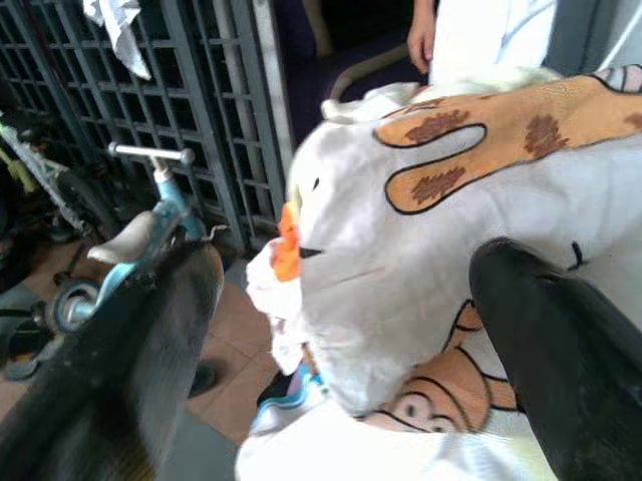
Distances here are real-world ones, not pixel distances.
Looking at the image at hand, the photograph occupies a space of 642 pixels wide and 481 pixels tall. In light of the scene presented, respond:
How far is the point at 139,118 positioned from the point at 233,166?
0.40 m

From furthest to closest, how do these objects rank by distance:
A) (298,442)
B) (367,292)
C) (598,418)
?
(298,442) > (367,292) > (598,418)

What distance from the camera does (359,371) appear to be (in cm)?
11.3

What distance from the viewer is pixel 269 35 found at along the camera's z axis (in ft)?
3.41

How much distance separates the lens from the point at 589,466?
6.4cm

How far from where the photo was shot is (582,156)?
11.3 cm

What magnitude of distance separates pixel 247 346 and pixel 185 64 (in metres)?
0.75

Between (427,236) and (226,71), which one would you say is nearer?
(427,236)

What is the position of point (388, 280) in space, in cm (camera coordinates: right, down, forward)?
(1.7, 1.1, 10.9)

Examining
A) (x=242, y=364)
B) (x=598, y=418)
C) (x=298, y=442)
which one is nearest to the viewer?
(x=598, y=418)

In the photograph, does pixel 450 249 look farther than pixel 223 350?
No

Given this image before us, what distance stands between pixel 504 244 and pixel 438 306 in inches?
1.08

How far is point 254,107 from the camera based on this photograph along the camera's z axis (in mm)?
1053

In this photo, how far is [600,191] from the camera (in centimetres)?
11.0

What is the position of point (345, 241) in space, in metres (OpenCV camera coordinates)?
(0.005, 0.000, 0.108)

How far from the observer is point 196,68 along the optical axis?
105.4cm

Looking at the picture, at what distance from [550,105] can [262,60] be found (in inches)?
39.65

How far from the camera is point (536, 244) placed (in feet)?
0.36

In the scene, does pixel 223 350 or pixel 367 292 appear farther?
pixel 223 350

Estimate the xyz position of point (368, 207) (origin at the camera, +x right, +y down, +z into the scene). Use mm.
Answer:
(12, -9, 109)

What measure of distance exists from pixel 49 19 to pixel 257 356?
47.59 inches

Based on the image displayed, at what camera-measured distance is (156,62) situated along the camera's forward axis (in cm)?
112.3

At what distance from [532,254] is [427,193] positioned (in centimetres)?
3.5
